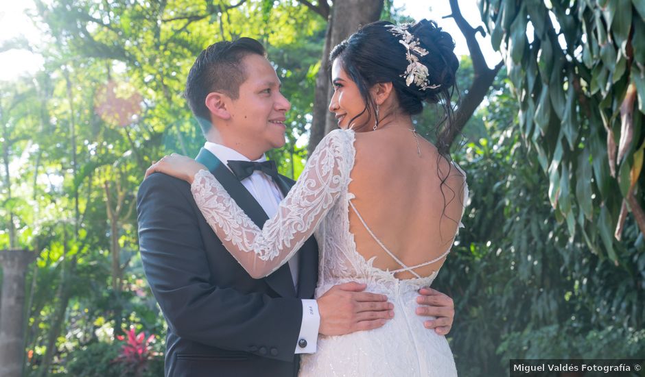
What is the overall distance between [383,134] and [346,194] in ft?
0.82

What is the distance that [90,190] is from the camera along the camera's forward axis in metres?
11.6

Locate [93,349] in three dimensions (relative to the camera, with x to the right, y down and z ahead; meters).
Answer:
(-2.70, 1.91, 8.71)

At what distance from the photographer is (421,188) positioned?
2.44m

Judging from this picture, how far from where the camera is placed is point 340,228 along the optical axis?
2.41 metres

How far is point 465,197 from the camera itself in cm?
262

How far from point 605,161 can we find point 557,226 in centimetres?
327

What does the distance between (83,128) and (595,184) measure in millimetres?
8630

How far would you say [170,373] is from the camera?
7.71ft

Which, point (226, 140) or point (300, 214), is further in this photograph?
point (226, 140)

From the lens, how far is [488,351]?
28.9ft

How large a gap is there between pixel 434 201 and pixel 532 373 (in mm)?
6177

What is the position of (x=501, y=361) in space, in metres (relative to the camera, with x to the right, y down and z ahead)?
(2.02, 1.96, 8.33)

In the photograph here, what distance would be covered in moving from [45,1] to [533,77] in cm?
843

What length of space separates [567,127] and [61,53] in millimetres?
8412

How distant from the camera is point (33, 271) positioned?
9688 millimetres

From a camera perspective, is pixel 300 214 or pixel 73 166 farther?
pixel 73 166

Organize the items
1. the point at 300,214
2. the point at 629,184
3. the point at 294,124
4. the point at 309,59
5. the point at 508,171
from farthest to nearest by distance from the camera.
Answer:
1. the point at 309,59
2. the point at 294,124
3. the point at 508,171
4. the point at 629,184
5. the point at 300,214

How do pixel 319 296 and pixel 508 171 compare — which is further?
pixel 508 171

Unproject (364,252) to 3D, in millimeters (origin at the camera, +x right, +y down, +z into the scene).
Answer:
(135, 208, 2396)

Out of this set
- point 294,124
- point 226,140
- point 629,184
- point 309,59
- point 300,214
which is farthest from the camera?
point 309,59

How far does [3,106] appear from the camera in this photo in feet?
41.7

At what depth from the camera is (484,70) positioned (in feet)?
17.0
